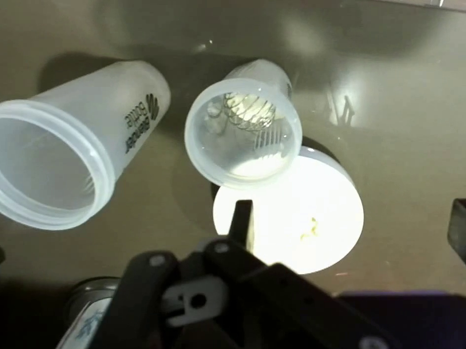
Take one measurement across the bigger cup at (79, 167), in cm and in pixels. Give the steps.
Physical span ≈ 9.4 cm
Edges: (52, 89), (95, 213)
Span in the image = √((95 − 52)² + (213 − 89)²) = 131 px
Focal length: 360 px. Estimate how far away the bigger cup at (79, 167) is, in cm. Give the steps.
Depth = focal length × physical span / span in the image = 360 × 9.4 / 131 = 25.8 cm
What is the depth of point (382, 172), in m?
0.438
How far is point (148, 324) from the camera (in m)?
0.084
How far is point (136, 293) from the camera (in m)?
0.094
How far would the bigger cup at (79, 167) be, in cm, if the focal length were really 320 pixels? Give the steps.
Depth = focal length × physical span / span in the image = 320 × 9.4 / 131 = 23.0 cm
